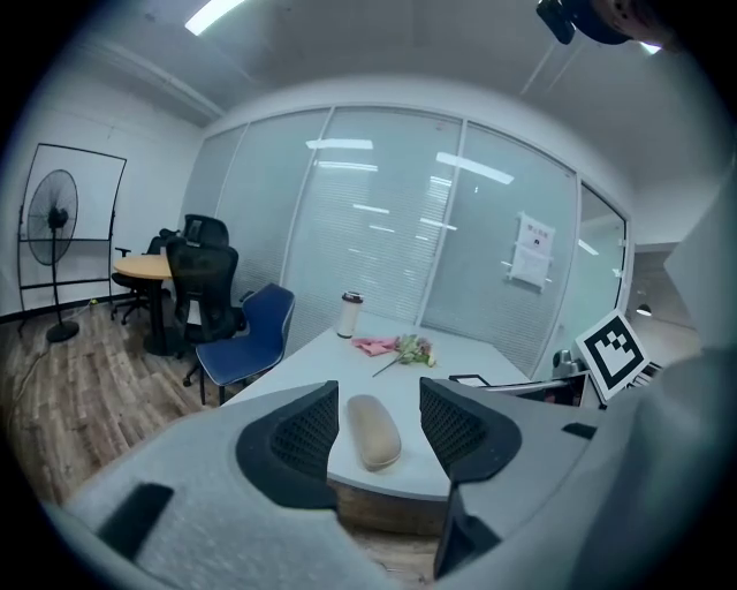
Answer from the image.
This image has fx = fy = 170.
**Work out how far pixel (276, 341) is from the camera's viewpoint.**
89.9 centimetres.

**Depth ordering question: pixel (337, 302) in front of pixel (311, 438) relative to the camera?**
No.

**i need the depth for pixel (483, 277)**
104.0 centimetres.

